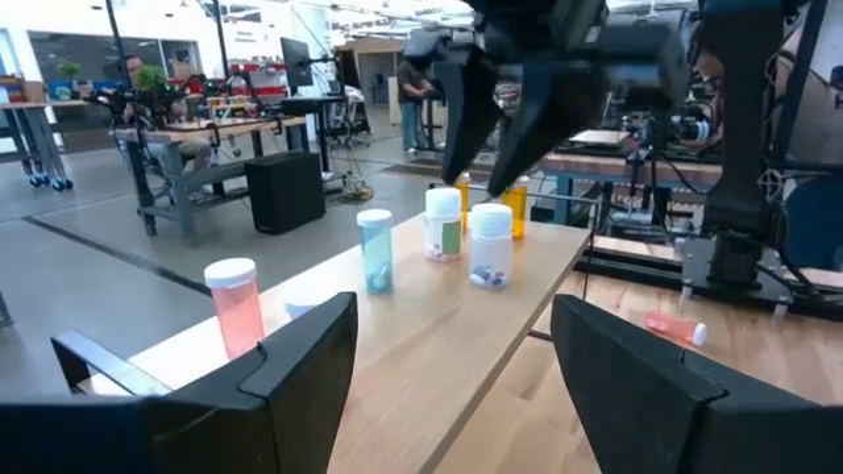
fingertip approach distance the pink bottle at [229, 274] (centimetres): 11.5
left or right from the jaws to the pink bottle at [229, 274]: left
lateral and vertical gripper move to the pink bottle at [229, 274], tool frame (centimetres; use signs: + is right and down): (-11.7, 4.1)
